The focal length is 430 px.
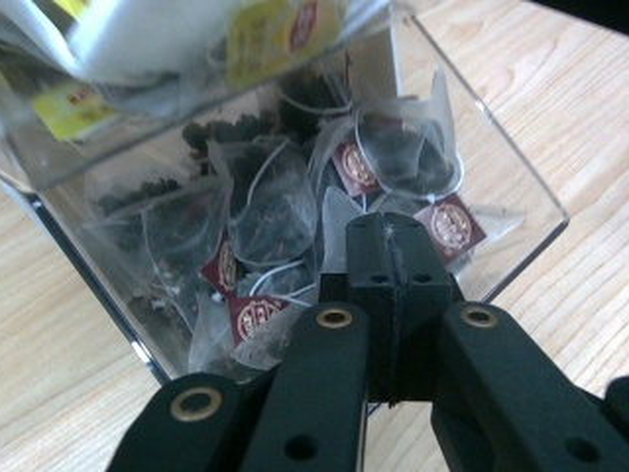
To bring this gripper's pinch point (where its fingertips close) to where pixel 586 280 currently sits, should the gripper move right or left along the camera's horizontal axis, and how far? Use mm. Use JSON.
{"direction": "right", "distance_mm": 121}

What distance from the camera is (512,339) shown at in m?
0.067

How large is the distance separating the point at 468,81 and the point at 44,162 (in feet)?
0.995

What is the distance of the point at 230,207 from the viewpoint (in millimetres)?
141

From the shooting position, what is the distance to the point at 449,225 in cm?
14.8

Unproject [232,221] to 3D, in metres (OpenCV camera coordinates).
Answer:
(-0.026, -0.005, 0.140)

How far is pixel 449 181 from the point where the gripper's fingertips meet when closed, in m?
0.055

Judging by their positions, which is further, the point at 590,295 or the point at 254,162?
the point at 590,295

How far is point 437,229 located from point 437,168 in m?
0.021

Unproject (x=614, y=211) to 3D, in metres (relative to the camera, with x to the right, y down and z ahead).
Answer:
(0.171, -0.014, 0.231)

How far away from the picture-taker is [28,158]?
92 millimetres

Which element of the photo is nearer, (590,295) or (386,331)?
(386,331)

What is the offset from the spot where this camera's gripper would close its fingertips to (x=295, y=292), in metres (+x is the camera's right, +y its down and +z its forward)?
(-0.023, 0.011, 0.031)

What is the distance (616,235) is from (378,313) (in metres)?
0.207

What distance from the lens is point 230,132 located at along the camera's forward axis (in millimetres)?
159

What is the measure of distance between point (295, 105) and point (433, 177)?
5.9 cm

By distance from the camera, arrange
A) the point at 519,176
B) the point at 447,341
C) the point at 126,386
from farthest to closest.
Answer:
1. the point at 519,176
2. the point at 126,386
3. the point at 447,341

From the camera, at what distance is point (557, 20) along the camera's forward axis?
14.13 inches

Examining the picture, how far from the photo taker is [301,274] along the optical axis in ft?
0.479

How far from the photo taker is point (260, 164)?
0.149 metres

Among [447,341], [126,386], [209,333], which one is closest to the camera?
[447,341]

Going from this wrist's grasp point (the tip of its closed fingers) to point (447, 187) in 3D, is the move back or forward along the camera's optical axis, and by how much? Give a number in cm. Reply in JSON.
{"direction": "forward", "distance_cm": 3.8}

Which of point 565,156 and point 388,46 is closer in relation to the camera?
point 388,46

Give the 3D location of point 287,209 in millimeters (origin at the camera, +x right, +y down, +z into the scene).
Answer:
(-9, -9, 144)

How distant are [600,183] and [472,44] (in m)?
0.171

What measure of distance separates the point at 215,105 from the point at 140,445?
0.076m

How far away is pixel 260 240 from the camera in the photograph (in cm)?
14.3
